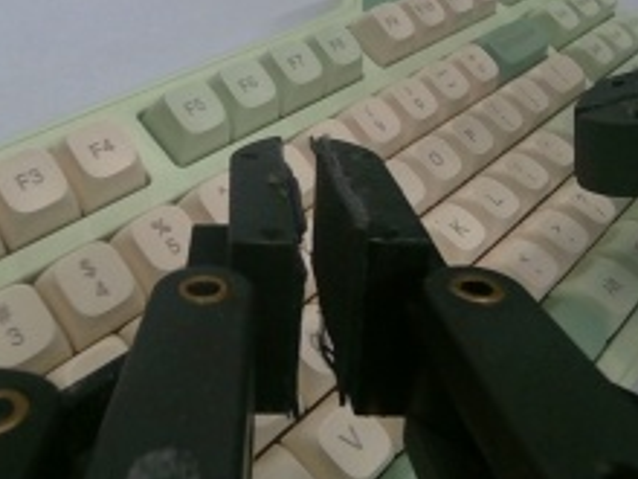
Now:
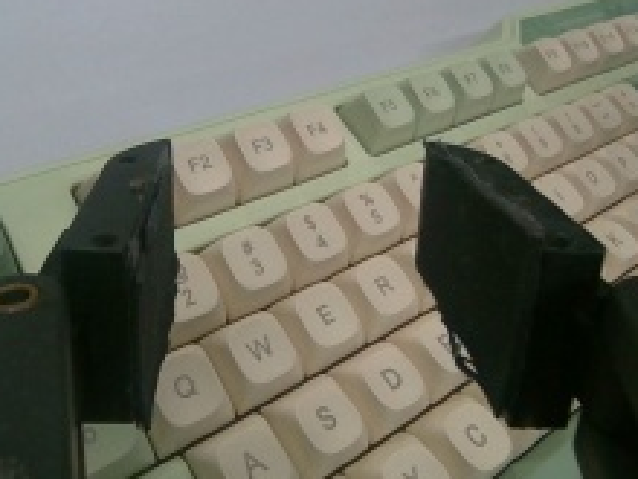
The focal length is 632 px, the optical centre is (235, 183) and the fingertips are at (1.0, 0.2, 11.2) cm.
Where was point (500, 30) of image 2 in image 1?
out of view
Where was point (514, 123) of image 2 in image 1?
[348, 106]
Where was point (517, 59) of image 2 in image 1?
[351, 32]
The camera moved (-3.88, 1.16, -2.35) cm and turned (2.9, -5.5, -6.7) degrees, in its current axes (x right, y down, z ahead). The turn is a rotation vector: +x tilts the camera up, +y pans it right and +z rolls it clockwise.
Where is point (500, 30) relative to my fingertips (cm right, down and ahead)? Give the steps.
In image 1: out of view, so can't triangulate
Estimated depth ≈ 25.3 cm
Right of the camera = (x - centre x) · depth / focal length = (500 - 235) · 25.3 / 632 = 10.6 cm
Down from the camera = (y - centre y) · depth / focal length = (30 - 183) · 25.3 / 632 = -6.1 cm
From the fingertips = (right, down, depth) - fingertips = (10.6, -6.1, 25.3) - (1.0, 0.2, 11.2) = (9.6, -6.3, 14.1) cm
Between the fingers? no
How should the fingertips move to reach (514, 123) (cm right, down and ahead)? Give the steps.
In image 1: (348, 106)
Lens distortion: small
With the camera's turn undone = (348, 106) rotated by (-2.9, 5.5, 6.7) degrees = (418, 154)
Parallax in x = 418 - 514 = -96 px
Pixels from centre = 418 - 235 = 183 px
Depth = (focal length · move right - pixels from centre · move ahead) / parallax = (632 · (-3.88) - 183 · (-2.35)) / (-96) = (-2452.16 - (-430.05)) / (-96) = -2022.11 / (-96) = 21.1 cm
Right of the camera = (x - centre x) · depth / focal length = (514 - 235) · 21.1 / 632 = 9.3 cm
Down from the camera = (y - centre y) · depth / focal length = (123 - 183) · 21.1 / 632 = -2.0 cm
From the fingertips = (right, down, depth) - fingertips = (9.3, -2.0, 21.1) - (1.0, 0.2, 11.2) = (8.3, -2.2, 9.9) cm
Between the fingers? no
